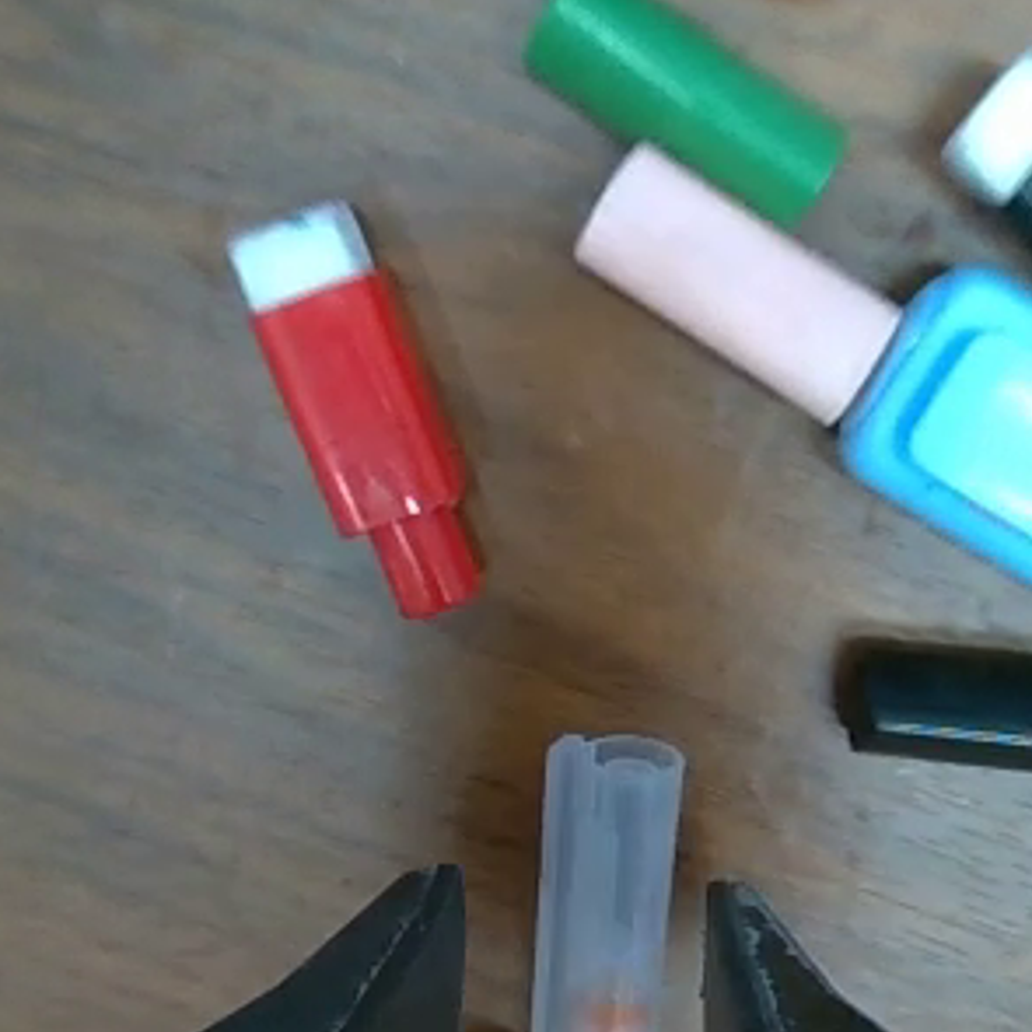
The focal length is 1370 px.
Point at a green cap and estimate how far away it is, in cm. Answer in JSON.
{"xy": [613, 54], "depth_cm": 12.3}
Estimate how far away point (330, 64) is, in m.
0.132
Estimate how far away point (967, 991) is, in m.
0.165
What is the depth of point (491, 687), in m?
0.153
